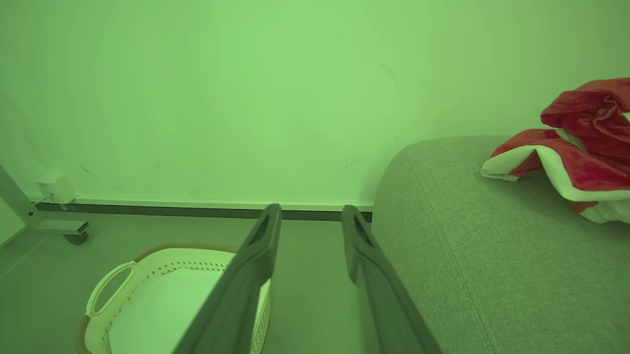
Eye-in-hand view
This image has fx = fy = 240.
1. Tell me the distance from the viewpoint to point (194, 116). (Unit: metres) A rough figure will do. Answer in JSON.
{"result_m": 0.61}
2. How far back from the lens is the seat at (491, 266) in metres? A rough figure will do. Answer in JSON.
{"result_m": 0.22}
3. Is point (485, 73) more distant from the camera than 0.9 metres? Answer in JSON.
{"result": false}
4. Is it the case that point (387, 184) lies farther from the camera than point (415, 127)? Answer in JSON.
{"result": false}
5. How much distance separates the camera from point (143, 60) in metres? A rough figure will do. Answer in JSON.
{"result_m": 0.54}
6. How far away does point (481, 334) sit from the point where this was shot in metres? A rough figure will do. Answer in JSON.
{"result_m": 0.19}
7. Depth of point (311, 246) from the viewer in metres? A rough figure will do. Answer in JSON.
{"result_m": 0.69}
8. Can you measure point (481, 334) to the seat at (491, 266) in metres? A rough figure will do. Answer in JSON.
{"result_m": 0.06}
